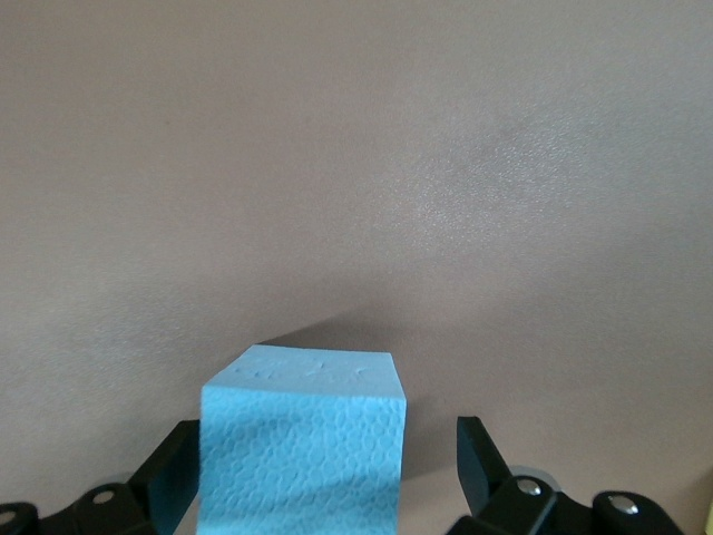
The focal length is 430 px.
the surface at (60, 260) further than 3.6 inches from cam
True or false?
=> true
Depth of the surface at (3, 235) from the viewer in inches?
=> 7.2 inches
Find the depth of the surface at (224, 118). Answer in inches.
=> 7.2 inches
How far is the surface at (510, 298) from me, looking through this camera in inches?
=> 7.3 inches
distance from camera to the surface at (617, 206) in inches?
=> 7.3 inches
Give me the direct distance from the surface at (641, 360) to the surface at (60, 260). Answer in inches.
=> 10.0 inches
